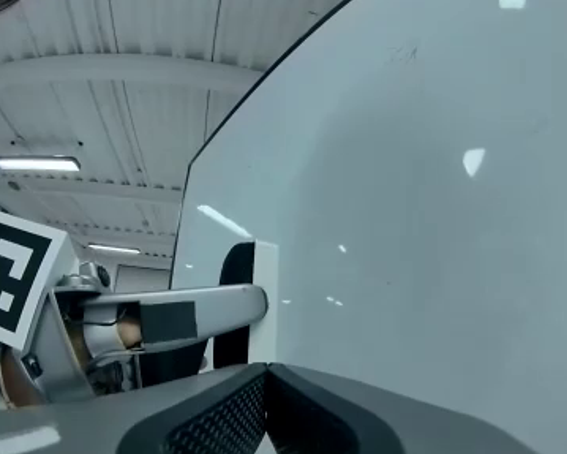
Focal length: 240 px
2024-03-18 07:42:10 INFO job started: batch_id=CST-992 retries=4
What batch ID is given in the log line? CST-992
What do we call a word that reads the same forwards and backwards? It is called a palindrome.
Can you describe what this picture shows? A gripper's view of a large glossy white surface, with another gripper-like device holding a black and white object against it, under a white ceiling with lights.
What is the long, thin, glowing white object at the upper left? A ceiling light
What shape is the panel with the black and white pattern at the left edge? Square
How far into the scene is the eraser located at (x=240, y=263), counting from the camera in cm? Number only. 17.0
